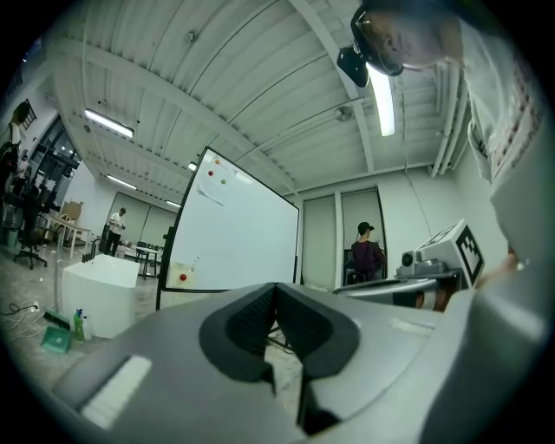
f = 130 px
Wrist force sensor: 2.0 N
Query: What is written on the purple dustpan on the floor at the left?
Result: The dustpan is green, and no writing is visible.
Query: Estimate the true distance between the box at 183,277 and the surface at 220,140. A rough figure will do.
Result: The distance from the box at 183,277 to the surface at 220,140 is 2.3 metres.
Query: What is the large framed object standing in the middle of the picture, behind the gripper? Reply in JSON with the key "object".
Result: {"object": "whiteboard"}
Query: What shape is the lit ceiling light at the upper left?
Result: It is a long, thin rectangle.
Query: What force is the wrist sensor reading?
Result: 2.0 N
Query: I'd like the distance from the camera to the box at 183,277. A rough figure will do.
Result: The box at 183,277 sits 0.5 metres from the camera.
